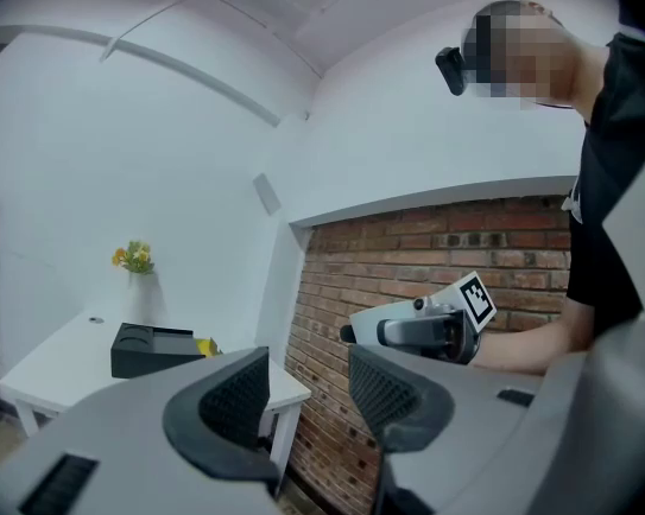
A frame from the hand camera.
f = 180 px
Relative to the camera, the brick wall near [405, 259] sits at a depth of 61.5 cm.
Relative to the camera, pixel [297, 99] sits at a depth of 109.4 cm.
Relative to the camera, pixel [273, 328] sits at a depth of 87.0 cm.
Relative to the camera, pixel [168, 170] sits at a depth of 63.3 cm.
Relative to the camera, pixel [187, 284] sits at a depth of 70.4 cm.
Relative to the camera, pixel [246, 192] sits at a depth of 92.0 cm.
